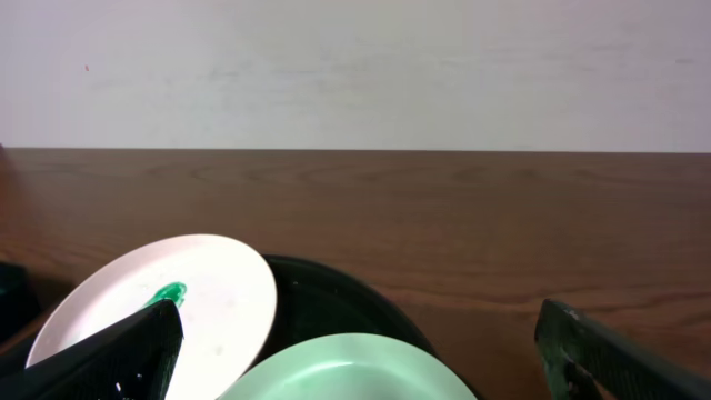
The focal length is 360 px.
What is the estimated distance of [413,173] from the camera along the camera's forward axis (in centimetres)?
53.5

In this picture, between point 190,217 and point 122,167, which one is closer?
point 190,217

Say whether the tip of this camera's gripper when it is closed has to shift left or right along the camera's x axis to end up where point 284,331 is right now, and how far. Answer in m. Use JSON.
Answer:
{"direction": "left", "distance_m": 0.057}

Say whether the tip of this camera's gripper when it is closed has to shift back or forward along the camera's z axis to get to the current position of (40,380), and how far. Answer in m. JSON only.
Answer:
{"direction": "back", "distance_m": 0.042}

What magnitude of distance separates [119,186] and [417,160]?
1.619 ft

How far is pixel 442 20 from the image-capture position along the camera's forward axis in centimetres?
50.3

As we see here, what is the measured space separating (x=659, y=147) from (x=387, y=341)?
52.9 cm

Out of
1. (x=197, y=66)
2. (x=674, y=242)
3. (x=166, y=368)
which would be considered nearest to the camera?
(x=166, y=368)

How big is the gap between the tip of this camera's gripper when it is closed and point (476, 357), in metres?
0.217

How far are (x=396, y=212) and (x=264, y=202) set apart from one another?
0.604 feet

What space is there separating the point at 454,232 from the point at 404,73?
0.274 meters

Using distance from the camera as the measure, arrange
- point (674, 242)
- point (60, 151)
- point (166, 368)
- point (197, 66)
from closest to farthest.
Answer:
point (166, 368)
point (674, 242)
point (197, 66)
point (60, 151)

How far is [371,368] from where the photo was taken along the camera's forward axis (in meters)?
0.248

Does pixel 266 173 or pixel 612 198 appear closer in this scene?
pixel 612 198

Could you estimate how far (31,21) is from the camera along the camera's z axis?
25.70 inches

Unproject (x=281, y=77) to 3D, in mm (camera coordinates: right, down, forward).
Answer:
(-117, -201, 597)

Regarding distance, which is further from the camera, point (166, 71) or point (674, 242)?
point (166, 71)

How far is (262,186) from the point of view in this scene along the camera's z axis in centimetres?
54.7

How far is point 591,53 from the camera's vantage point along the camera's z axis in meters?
0.482

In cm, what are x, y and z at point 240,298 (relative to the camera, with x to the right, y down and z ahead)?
(-10.0, 8.9, 32.1)

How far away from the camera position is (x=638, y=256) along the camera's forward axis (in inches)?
13.54

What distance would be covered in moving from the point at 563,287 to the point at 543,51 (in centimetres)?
34.0

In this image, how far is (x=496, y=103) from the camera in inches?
21.35

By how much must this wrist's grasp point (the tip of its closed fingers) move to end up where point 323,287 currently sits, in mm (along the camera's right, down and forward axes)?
(-27, 50, 251)

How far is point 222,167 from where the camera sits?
2.046 feet

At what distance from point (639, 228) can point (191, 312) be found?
0.454m

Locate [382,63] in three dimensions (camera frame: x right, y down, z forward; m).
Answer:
(0.047, -0.206, 0.551)
